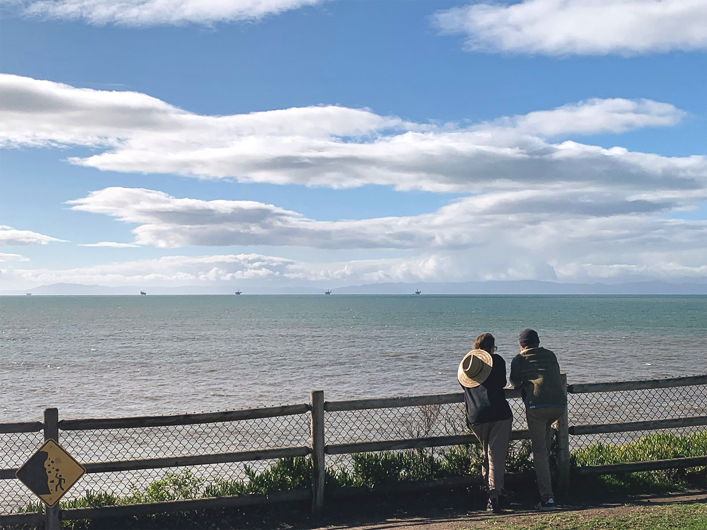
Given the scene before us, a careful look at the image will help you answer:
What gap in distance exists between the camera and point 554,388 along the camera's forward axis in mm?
7344

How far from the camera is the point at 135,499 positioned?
7363 millimetres

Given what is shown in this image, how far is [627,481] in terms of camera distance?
8047 millimetres

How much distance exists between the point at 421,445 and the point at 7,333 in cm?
7833

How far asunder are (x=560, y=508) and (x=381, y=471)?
2.01 m

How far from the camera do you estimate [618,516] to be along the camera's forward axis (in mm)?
6781

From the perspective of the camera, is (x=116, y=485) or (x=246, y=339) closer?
(x=116, y=485)

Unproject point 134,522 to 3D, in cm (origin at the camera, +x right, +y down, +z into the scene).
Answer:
(-232, 273, 704)

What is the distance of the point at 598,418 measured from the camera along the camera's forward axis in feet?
54.2

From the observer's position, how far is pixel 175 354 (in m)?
46.8

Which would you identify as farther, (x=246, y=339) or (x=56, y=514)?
(x=246, y=339)

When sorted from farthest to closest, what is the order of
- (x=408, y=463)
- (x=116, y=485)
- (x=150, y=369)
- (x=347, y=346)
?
(x=347, y=346)
(x=150, y=369)
(x=116, y=485)
(x=408, y=463)

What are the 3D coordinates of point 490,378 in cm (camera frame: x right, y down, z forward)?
(149, 123, 719)

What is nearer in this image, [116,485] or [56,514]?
[56,514]

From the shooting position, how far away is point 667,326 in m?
78.9

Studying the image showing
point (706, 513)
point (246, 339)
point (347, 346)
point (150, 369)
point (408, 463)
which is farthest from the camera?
point (246, 339)

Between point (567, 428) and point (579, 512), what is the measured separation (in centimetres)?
106

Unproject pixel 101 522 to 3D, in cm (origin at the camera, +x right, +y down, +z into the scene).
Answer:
(-266, 272, 702)

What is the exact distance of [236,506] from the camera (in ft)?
23.8

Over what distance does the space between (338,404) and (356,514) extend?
48.7 inches

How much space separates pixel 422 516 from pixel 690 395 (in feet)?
51.8

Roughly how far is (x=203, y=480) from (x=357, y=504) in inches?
136

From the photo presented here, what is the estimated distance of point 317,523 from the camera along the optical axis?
284 inches
